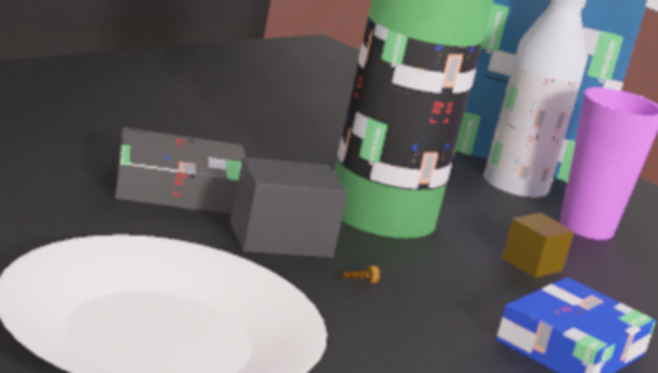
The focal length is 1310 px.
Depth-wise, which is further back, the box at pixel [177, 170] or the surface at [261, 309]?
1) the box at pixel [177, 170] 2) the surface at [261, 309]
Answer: 1)
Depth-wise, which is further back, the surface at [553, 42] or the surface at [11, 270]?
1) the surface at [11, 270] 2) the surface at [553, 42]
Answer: 2)
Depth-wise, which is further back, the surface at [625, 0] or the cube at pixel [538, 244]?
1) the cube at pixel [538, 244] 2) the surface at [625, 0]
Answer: 2)
